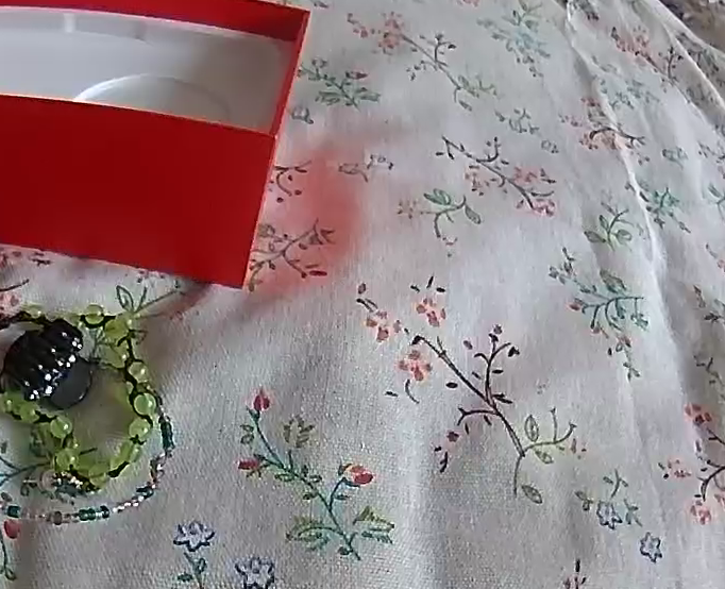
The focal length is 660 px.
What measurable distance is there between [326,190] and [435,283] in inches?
2.21

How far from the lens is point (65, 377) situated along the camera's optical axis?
0.159m

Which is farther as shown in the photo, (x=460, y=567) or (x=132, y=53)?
(x=132, y=53)

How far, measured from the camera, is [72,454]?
15.2 centimetres

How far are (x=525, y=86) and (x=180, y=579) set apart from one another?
308mm

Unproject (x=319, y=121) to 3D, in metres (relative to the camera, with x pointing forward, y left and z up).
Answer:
(0.278, 0.016, 0.075)

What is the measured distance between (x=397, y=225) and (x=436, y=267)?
0.022m

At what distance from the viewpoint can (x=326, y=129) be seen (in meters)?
0.275

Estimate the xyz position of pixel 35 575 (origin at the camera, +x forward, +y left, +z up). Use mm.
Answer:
(128, 76, -64)

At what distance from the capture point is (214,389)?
0.176m

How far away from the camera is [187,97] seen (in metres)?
0.206

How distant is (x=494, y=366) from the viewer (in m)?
0.209

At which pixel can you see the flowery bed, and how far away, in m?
[456,503], 0.173 m

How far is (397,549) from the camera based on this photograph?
0.519 ft

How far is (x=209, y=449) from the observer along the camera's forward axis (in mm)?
165

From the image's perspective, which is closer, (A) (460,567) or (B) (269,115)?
(A) (460,567)

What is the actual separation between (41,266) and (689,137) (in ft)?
1.222

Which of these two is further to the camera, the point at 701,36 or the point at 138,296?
the point at 701,36
